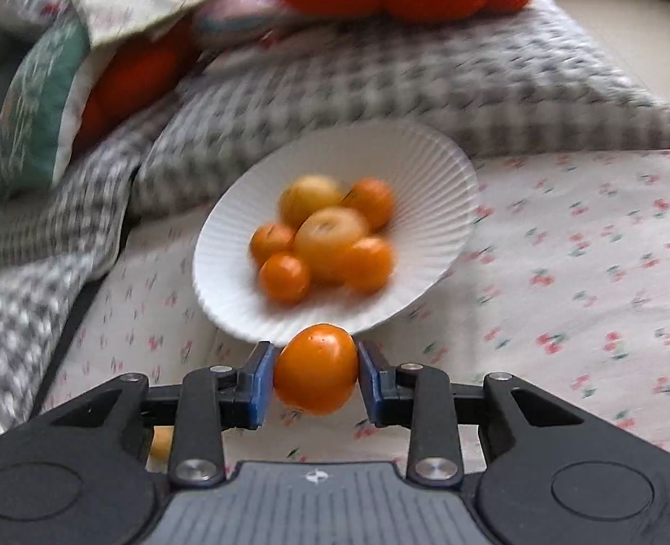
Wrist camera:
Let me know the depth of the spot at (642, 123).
260 millimeters

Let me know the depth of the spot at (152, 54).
512 millimeters

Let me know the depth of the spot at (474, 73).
309 millimeters

